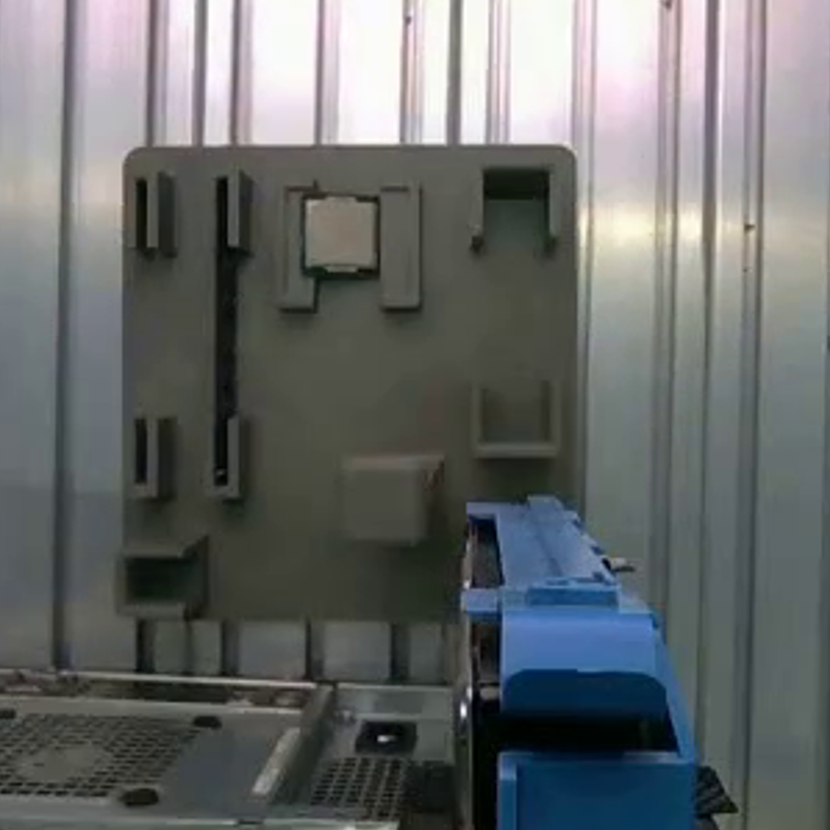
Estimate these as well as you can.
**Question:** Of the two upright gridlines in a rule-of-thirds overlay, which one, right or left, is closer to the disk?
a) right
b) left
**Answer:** a

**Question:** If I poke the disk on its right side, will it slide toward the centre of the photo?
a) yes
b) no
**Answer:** a

